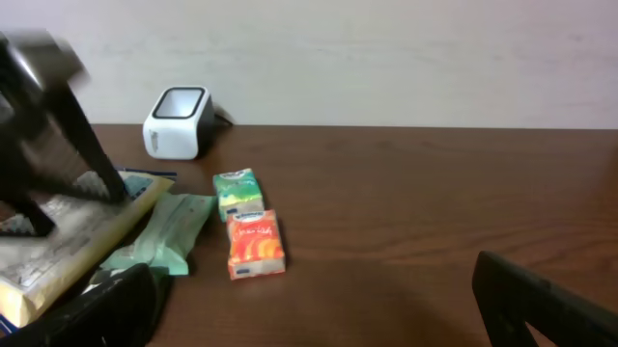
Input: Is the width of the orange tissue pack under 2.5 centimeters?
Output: Nope
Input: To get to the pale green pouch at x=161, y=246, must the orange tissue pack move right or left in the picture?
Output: Left
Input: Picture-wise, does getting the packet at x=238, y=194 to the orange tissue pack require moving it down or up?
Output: Down
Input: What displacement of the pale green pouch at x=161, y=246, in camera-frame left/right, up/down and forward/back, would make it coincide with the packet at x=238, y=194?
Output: Right by 5.6 centimeters, up by 4.3 centimeters, forward by 7.9 centimeters
